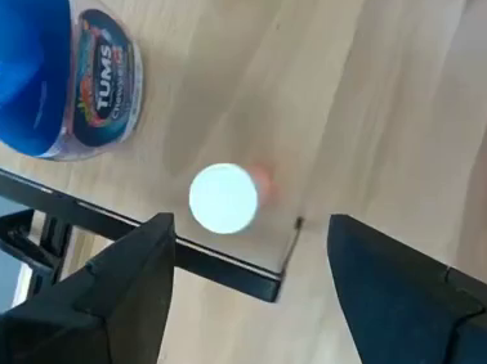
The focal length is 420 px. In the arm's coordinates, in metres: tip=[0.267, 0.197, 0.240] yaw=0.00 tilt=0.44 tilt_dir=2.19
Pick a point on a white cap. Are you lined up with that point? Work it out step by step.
White cap: pixel (223, 185)
Going straight down, the gripper lands at: (298, 201)
Offset right in the picture ≈ -0.022 m
Offset up in the picture ≈ 0.011 m
Picture right, in the arm's axes = (cos(yaw), sin(yaw)) = (cos(0.00), sin(0.00)) = (1.000, 0.000)
Picture up, in the arm's axes = (-sin(yaw), cos(yaw)) = (0.000, 1.000)
Move = offset right * picture right + offset up * picture up = -0.022 * (1.000, 0.000) + 0.011 * (0.000, 1.000) = (-0.022, 0.011) m
New position = tip + move = (0.267, 0.197) + (-0.022, 0.011) = (0.245, 0.208) m
Distance to move = sqrt((-0.022)^2 + 0.011^2) = 0.025 m
Lined up (within 0.02 m)? 0.025 >= 0.02, so no
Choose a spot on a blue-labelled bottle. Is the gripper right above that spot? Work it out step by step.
Blue-labelled bottle: pixel (45, 86)
Going straight down, the gripper lands at: (298, 201)
Offset right in the picture ≈ -0.080 m
Offset up in the picture ≈ 0.047 m
Picture right, in the arm's axes = (cos(yaw), sin(yaw)) = (cos(0.00), sin(0.00)) = (1.000, 0.000)
Picture up, in the arm's axes = (-sin(yaw), cos(yaw)) = (0.000, 1.000)
Move = offset right * picture right + offset up * picture up = -0.080 * (1.000, 0.000) + 0.047 * (0.000, 1.000) = (-0.080, 0.047) m
New position = tip + move = (0.267, 0.197) + (-0.080, 0.047) = (0.187, 0.244) m
Distance to move = sqrt((-0.080)^2 + 0.047^2) = 0.093 m
Lined up (within 0.02 m)? 0.093 >= 0.02, so no
